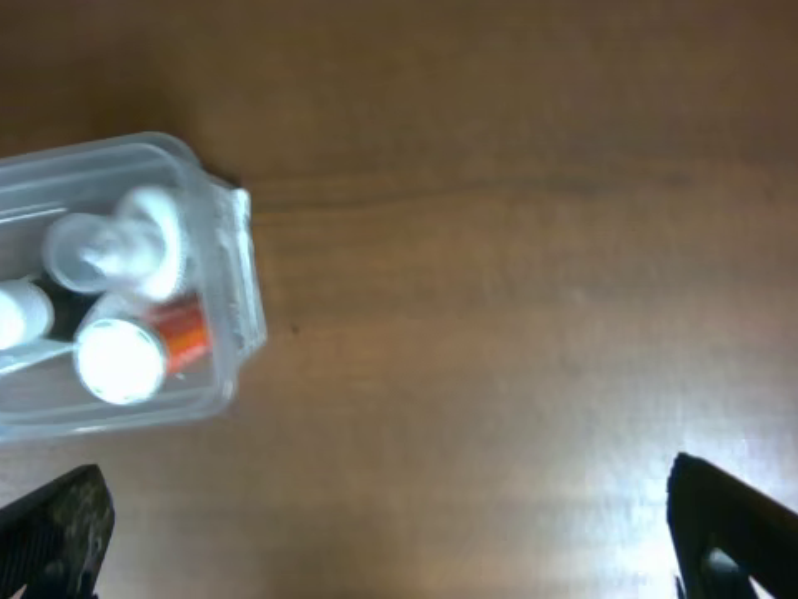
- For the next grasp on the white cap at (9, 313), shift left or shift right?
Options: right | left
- left
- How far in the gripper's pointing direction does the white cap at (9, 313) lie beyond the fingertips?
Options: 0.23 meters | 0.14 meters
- 0.14 meters
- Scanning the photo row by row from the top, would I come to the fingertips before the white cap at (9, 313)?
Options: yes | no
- no
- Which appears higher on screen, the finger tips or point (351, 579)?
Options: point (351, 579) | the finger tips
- the finger tips
